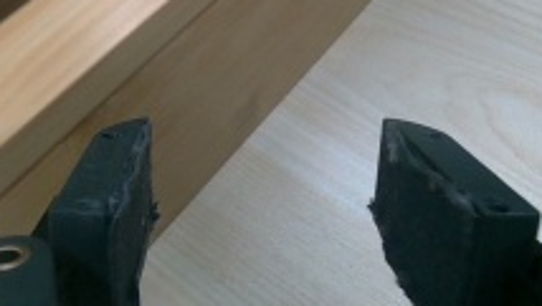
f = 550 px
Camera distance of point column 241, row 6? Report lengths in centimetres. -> 14.0 centimetres
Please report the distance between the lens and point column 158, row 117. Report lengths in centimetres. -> 13.5 centimetres
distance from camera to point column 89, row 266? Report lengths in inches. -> 2.7 inches
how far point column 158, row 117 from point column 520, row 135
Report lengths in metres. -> 0.132 metres
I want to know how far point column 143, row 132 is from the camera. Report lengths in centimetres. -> 10.4 centimetres
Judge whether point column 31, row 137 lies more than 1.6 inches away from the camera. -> yes
